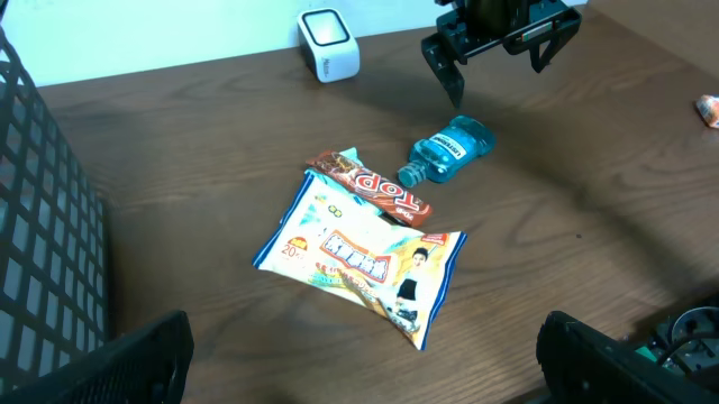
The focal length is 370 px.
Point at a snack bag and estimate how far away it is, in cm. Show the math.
Position in the image: (373, 262)
Endpoints: (285, 213), (445, 293)
Span in pixels = sqrt((445 - 285)^2 + (293 - 213)^2) = 179 px
Real span ≈ 20.7 cm
Depth = focal length * real span / span in pixels = 370 * 20.7 / 179 = 42.8 cm
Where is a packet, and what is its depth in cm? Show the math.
Position in the image: (363, 181)
Endpoints: (319, 156), (424, 218)
Span in pixels = sqrt((424 - 319)^2 + (218 - 156)^2) = 122 px
Real span ≈ 16.7 cm
Depth = focal length * real span / span in pixels = 370 * 16.7 / 122 = 50.6 cm
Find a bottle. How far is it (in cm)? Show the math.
Position in the image: (463, 141)
Endpoints: (432, 137), (456, 171)
Span in pixels = sqrt((456 - 432)^2 + (171 - 137)^2) = 42 px
Real span ≈ 6.3 cm
Depth = focal length * real span / span in pixels = 370 * 6.3 / 42 = 55.5 cm
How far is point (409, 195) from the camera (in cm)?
48.6
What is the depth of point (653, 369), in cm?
6.4
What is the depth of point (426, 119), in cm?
63.8
